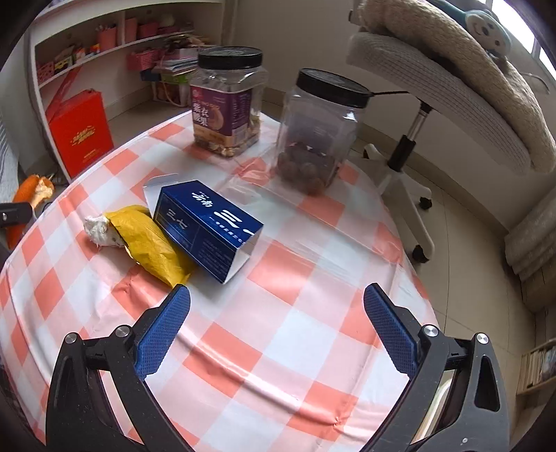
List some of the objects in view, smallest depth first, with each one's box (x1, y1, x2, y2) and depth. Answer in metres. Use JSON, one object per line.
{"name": "blue box", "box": [153, 180, 263, 283], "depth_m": 0.179}
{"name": "yellow plastic bag", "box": [105, 205, 196, 288], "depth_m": 0.190}
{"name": "clear plastic jar", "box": [276, 68, 371, 195], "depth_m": 0.217}
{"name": "clear plastic jar", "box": [190, 47, 268, 157], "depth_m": 0.228}

